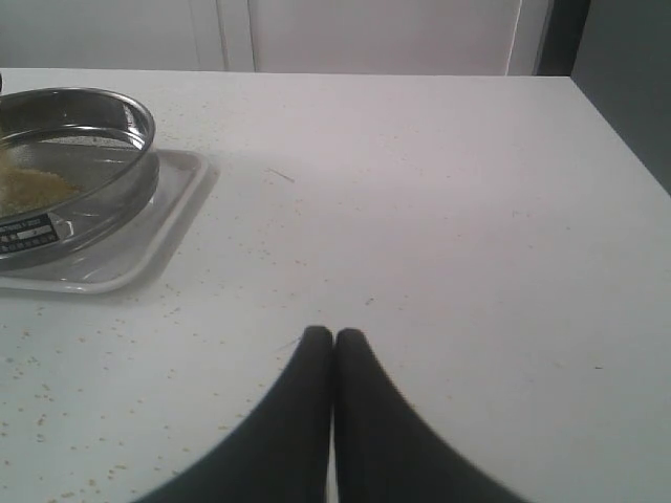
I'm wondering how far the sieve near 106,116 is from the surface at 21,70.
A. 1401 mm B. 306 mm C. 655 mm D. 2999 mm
B.

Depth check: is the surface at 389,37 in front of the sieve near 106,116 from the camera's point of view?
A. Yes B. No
B.

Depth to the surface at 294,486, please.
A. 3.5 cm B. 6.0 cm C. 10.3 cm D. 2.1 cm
B.

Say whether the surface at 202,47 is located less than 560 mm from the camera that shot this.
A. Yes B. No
B.

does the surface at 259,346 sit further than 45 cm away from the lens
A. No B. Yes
A.

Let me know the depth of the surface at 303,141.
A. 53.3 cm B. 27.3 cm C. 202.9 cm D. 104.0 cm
A.

